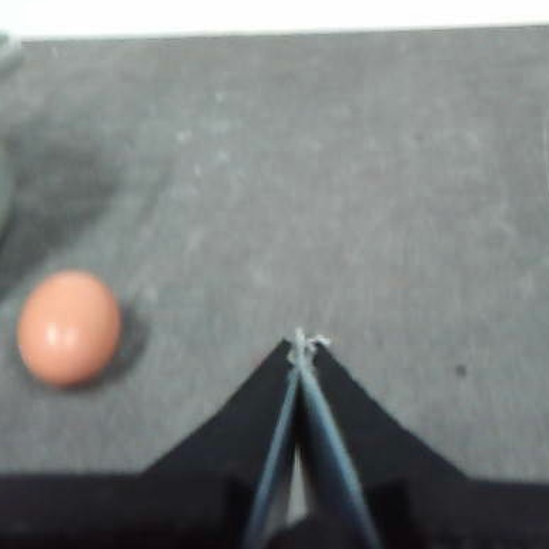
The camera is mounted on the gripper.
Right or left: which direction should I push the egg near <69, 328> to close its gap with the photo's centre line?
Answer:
right
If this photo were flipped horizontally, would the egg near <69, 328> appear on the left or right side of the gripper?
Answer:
right
